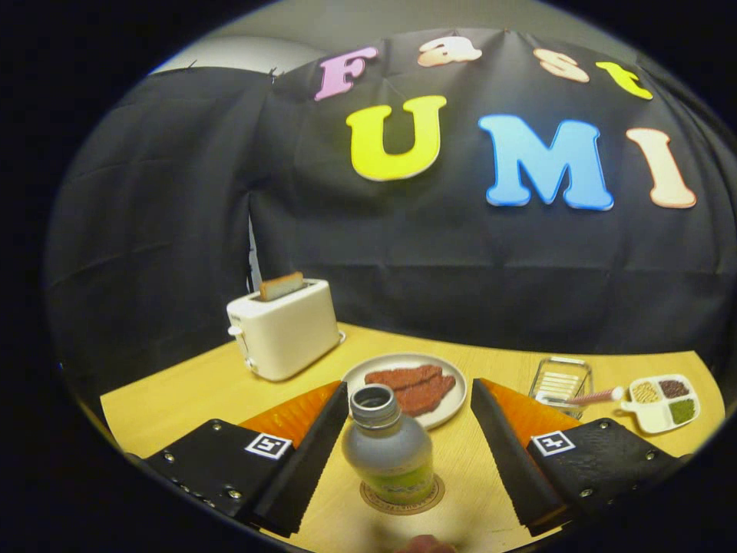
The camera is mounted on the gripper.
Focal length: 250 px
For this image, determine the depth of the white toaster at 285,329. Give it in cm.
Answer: 42
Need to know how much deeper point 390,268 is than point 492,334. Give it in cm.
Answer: 10
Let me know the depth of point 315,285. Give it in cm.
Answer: 48
